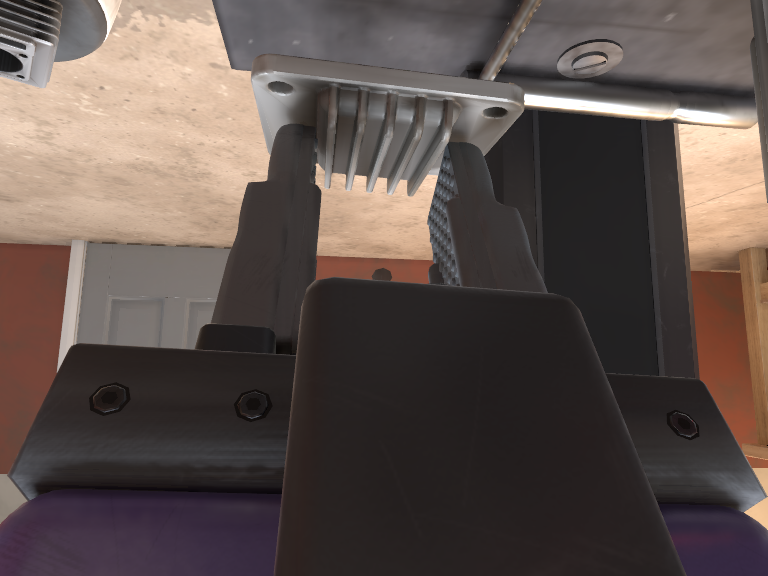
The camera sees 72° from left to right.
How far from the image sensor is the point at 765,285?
2213mm

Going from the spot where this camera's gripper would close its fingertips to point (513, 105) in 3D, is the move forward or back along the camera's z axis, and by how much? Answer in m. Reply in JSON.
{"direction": "back", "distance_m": 0.025}

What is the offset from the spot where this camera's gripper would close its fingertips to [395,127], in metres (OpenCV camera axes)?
(0.005, -0.008, -0.020)

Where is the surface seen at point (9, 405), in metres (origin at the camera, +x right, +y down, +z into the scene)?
(-1.617, 0.507, 2.268)

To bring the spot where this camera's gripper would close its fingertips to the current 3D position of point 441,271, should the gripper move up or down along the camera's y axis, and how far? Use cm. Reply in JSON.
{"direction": "down", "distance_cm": 2.9}

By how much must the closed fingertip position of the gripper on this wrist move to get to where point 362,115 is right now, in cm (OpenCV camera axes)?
(-0.3, -0.8, -3.0)

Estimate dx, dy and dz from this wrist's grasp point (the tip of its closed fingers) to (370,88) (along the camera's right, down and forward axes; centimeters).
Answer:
(-0.1, -1.4, -3.0)

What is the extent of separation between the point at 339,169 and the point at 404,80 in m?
0.05

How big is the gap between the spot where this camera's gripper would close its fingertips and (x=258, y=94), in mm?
40

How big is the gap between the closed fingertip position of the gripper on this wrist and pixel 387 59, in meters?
0.07

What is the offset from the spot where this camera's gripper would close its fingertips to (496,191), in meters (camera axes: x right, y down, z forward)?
(0.111, -0.060, 0.352)

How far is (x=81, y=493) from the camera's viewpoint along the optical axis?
59mm

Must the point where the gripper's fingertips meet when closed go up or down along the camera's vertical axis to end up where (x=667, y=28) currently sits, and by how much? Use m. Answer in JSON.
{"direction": "up", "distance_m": 0.058}

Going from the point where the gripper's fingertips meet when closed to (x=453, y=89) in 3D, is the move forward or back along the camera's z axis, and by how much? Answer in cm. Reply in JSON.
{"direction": "back", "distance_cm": 2.9}

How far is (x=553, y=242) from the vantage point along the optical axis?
19.65 inches

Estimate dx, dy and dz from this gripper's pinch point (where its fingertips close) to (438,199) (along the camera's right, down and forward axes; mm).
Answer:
(18, 8, -5)

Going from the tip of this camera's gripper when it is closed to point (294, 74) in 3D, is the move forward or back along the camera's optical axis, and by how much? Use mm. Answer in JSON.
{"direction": "back", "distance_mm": 33}

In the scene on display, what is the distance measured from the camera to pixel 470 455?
0.04 metres

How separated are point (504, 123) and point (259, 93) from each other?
6.4 centimetres

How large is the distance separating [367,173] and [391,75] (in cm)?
4.8
